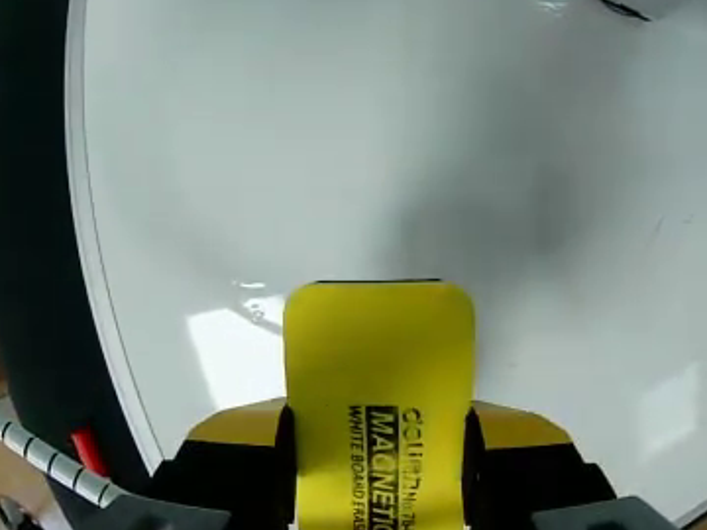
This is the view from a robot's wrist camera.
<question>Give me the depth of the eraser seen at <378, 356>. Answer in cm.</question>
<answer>About 10 centimetres from the camera.</answer>
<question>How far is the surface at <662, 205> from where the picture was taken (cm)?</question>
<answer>Roughly 20 centimetres.</answer>
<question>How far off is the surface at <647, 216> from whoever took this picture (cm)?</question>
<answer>20 centimetres, roughly.</answer>
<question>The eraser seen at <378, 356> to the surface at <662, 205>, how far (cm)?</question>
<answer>About 22 centimetres.</answer>
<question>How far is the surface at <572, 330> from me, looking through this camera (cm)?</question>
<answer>Around 21 centimetres.</answer>
